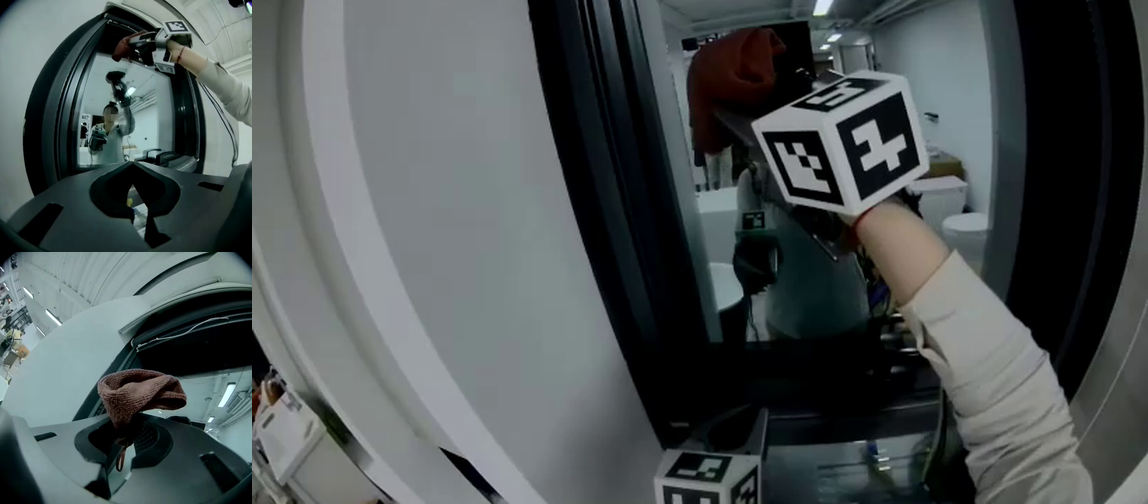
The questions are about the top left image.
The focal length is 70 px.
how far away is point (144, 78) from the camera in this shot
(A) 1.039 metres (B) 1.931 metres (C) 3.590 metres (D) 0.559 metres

(B)

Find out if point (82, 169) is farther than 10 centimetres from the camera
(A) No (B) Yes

(B)

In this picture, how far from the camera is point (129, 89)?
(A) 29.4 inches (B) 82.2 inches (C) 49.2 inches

(B)

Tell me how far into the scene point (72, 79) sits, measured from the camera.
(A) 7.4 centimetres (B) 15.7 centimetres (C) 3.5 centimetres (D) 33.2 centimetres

(B)

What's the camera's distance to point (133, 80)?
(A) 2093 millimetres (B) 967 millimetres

(A)

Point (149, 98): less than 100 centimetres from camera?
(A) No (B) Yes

(A)

